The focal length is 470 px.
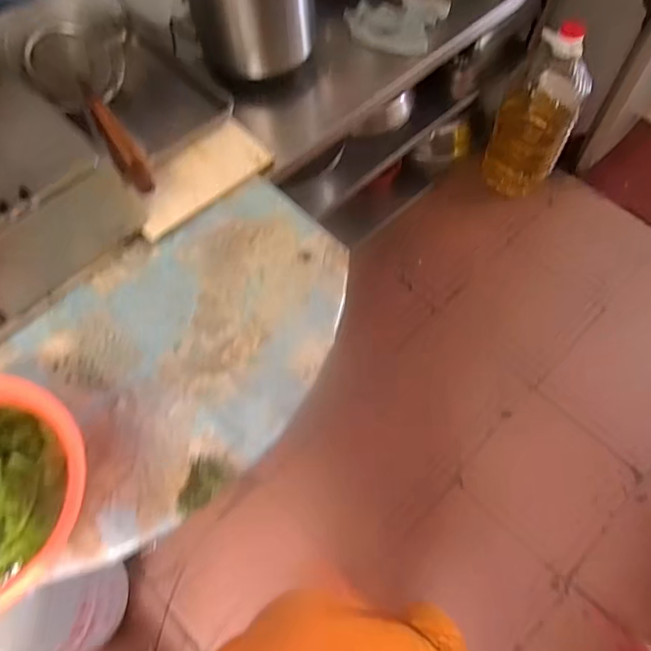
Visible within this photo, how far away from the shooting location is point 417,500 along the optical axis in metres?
1.324

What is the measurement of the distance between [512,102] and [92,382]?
1647 mm

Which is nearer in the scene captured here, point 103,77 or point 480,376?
point 103,77

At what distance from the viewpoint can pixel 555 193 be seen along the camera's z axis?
1.896m

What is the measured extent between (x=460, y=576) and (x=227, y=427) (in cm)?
91.5

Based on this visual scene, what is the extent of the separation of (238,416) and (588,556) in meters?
1.163

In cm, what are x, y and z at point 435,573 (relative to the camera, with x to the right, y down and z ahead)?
(31.6, 71.3, 125.8)

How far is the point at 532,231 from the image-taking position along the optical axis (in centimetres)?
185.2

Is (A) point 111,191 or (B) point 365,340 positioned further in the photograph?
(B) point 365,340

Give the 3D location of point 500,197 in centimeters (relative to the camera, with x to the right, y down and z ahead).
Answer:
(70.9, -50.7, 192.6)

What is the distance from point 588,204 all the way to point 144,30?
1.616m

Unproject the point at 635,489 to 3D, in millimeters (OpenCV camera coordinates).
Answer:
(968, 513, 1365)

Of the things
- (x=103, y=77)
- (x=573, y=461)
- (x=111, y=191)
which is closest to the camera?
(x=111, y=191)

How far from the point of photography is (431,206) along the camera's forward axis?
184.8 cm

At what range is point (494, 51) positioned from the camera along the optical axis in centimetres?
171.4

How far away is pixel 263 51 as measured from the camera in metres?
1.130

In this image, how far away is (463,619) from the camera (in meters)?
1.213

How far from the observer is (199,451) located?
0.761 m

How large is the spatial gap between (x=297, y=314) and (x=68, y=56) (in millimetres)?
775

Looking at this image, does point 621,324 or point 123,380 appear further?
point 621,324

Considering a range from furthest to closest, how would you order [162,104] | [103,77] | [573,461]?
[573,461], [162,104], [103,77]

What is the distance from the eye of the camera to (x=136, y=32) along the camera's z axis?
4.005 ft

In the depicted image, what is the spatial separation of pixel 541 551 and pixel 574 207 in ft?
4.305
